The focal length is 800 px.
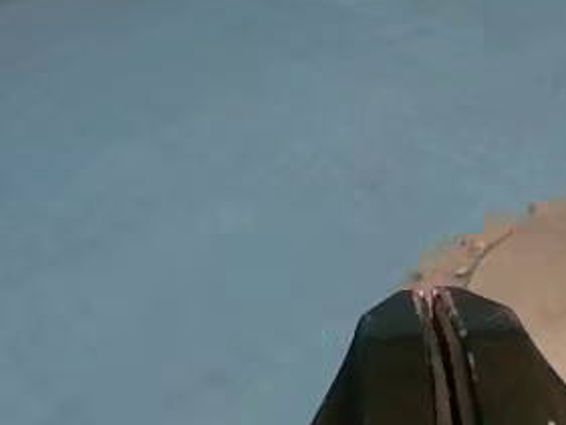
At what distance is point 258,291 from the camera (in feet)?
0.732

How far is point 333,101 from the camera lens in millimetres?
303

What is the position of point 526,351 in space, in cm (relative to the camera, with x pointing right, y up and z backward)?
(2.4, -1.4, -7.8)

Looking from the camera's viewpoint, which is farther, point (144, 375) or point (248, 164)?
point (248, 164)

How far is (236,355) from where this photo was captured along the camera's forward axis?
0.204 meters

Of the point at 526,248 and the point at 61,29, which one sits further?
the point at 61,29

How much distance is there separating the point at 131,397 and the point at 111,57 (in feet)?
0.657

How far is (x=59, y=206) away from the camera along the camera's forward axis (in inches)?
10.48

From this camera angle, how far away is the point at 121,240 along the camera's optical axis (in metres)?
0.248

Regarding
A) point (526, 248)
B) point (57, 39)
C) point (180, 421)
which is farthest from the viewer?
point (57, 39)

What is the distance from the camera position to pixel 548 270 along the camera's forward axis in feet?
0.397

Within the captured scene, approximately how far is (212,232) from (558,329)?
0.149m

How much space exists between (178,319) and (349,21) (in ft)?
0.638

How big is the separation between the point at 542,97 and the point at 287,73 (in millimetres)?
103

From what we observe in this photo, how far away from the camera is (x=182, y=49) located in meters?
0.354

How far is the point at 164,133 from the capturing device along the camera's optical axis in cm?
29.6

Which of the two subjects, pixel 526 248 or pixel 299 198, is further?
pixel 299 198

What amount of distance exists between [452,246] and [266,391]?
0.251 feet

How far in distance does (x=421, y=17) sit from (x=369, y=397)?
311mm

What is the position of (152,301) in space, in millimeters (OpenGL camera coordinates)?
(-36, -25, -225)

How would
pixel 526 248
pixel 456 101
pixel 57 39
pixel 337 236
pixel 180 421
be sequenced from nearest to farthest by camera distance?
pixel 526 248, pixel 180 421, pixel 337 236, pixel 456 101, pixel 57 39

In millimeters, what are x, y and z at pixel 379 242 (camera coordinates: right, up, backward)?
(29, -9, -233)

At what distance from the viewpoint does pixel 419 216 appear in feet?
0.789
